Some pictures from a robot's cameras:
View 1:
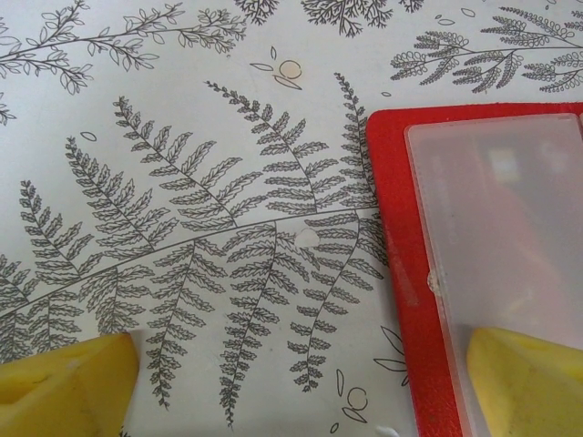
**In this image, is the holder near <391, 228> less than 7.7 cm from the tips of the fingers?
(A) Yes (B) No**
A

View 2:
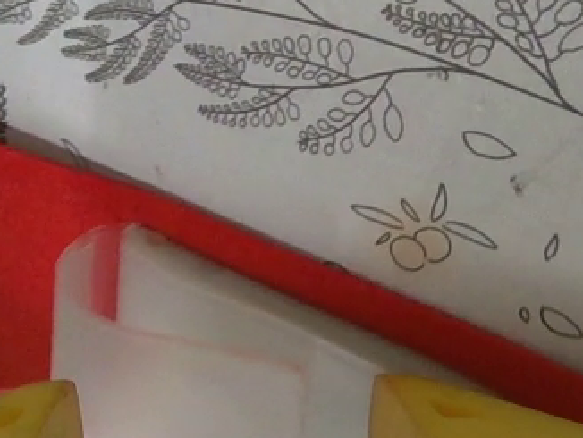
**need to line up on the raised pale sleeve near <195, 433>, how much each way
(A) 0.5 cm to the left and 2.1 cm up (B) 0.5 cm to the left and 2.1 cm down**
B

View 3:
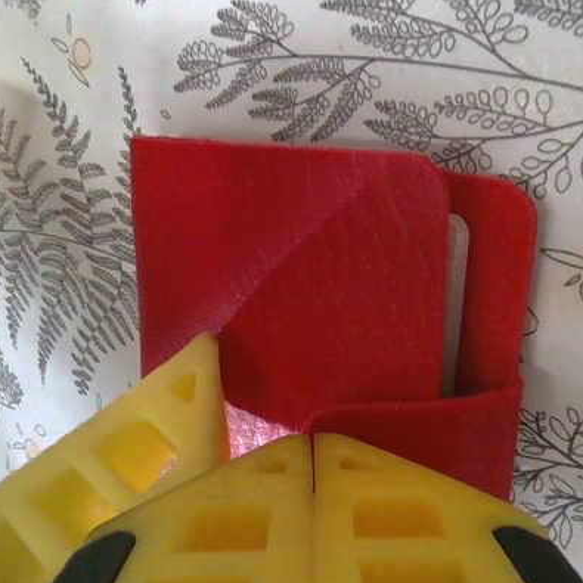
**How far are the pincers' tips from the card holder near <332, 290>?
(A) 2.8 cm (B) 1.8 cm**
A

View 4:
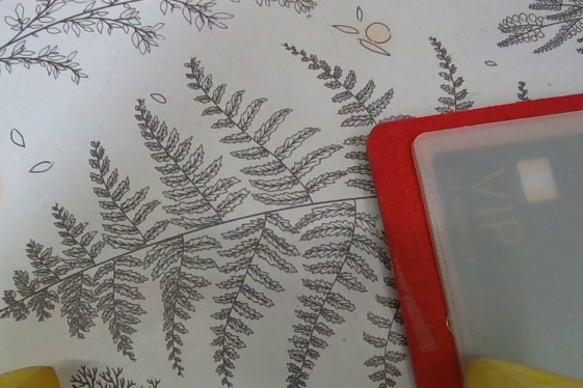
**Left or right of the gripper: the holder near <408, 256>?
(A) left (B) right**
B

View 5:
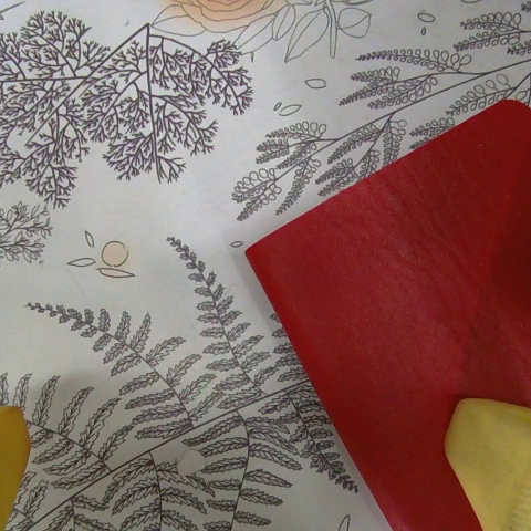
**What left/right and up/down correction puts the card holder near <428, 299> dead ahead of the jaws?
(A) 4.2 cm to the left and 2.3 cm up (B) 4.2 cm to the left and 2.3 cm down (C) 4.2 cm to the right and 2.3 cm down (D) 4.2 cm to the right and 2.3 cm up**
D

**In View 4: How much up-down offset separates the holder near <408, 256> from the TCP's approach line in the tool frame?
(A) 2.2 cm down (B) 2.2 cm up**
B

